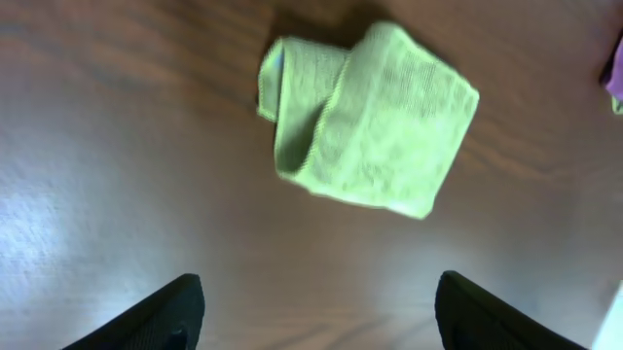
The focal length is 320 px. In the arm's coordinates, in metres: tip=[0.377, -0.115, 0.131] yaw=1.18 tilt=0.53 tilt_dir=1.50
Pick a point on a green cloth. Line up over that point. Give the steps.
Green cloth: pixel (371, 105)
Where the gripper would land: (210, 171)
Error right in the image ~ 0.094 m
Error up in the image ~ 0.044 m
Image right, in the arm's axes = (cos(yaw), sin(yaw)) = (cos(1.18), sin(1.18)) = (0.381, 0.925)
Image up, in the arm's axes = (-sin(yaw), cos(yaw)) = (-0.925, 0.381)
Move = error right * image right + error up * image up = 0.094 * (0.381, 0.925) + 0.044 * (-0.925, 0.381) = (-0.005, 0.104) m
Goal = tip + move = (0.377, -0.115) + (-0.005, 0.104) = (0.372, -0.011) m
Distance to move = sqrt((-0.005)**2 + 0.104**2) = 0.104 m
Lined up to begin with (within 0.02 m)? 0.104 >= 0.02, so no
